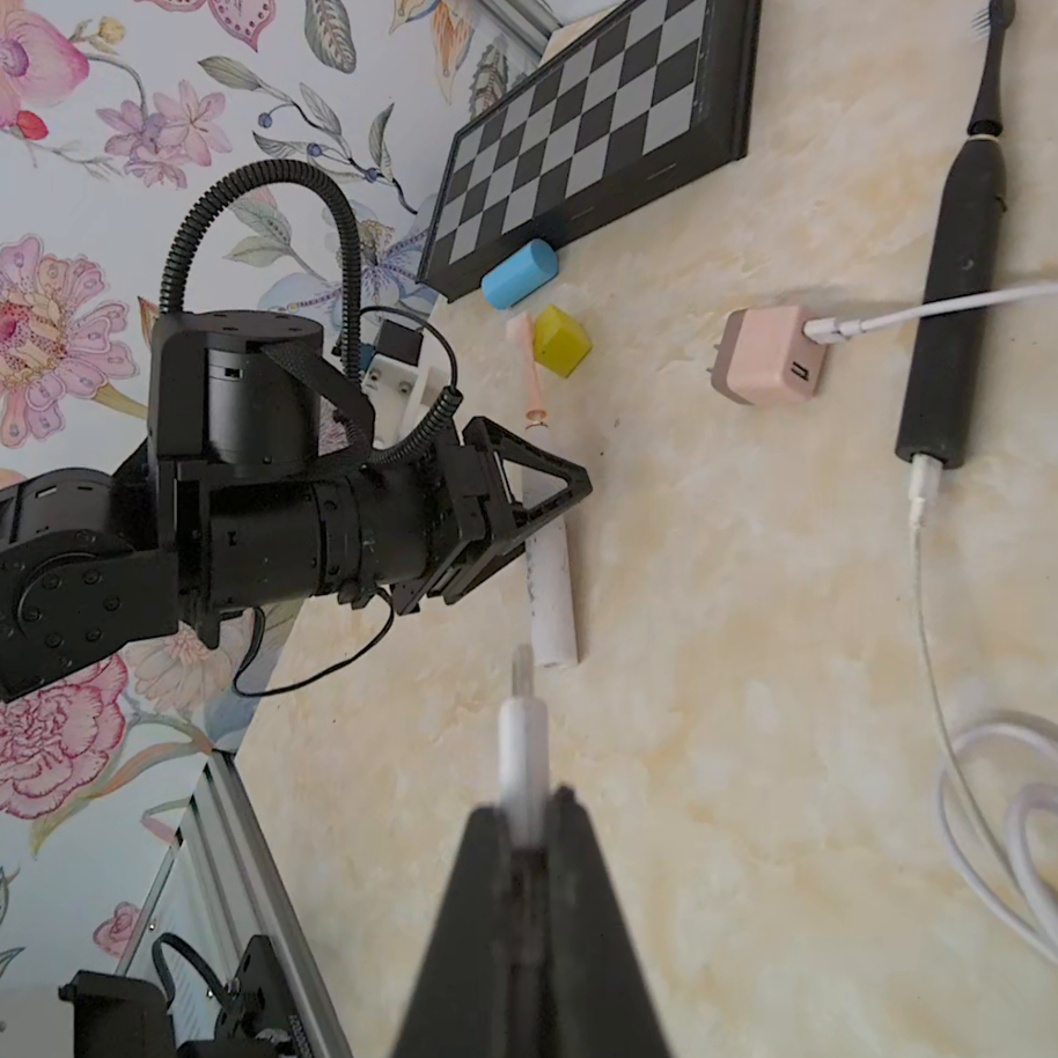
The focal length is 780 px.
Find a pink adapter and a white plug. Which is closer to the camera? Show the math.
Pink adapter: at (766, 351), depth ≈ 36.4 cm
White plug: at (520, 729), depth ≈ 9.1 cm
Depths: 9.1 < 36.4
Answer: white plug
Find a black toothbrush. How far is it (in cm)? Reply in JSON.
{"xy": [954, 256], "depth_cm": 31.6}
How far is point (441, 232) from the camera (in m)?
0.690
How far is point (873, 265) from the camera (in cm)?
37.3
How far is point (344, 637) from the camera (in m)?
0.629
